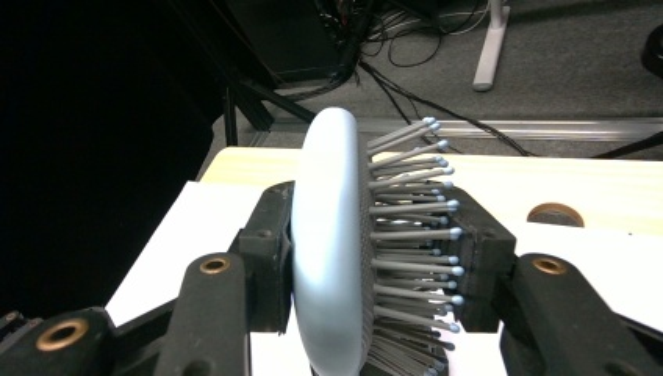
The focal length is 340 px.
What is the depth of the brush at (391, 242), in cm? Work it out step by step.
Physical span ≈ 4.0 cm
Opposite edges: (293, 242), (452, 242)
Apparent span = 452 − 293 = 159 px
Distance from the camera = focal length × physical span ÷ apparent span = 340 × 4.0 ÷ 159 = 8.6 cm
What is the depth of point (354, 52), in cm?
164.9
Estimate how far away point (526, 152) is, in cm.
110.8
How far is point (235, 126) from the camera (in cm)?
148.6
